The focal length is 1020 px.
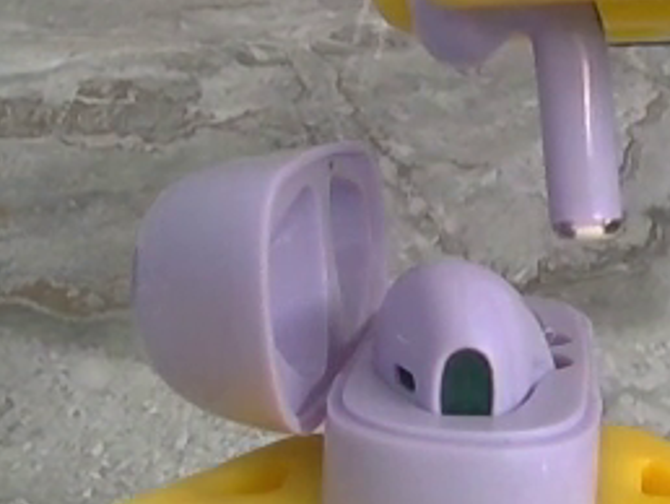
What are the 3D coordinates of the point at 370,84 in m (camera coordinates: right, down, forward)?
(0.016, -0.077, 0.461)

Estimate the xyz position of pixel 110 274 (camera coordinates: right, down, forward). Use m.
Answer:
(-0.073, 0.006, 0.343)

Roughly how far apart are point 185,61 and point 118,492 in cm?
21.3

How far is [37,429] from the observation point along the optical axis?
0.295 metres

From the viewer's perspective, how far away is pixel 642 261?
412mm

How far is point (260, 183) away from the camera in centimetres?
7.0

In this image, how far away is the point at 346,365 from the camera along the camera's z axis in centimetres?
7.3

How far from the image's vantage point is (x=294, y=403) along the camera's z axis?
73mm

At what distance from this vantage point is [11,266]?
0.335 m

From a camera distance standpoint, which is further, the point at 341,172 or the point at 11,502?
the point at 11,502

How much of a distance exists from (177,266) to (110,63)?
0.375 meters

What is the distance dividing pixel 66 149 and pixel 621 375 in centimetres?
21.7

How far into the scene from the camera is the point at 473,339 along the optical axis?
0.066 metres

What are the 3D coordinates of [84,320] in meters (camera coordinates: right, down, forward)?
(-0.076, 0.020, 0.326)

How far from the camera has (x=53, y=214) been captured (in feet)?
1.171

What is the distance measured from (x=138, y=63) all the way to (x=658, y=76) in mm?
279

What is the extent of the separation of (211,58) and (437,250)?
5.51 inches

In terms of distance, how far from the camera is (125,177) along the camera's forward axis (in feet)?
1.242
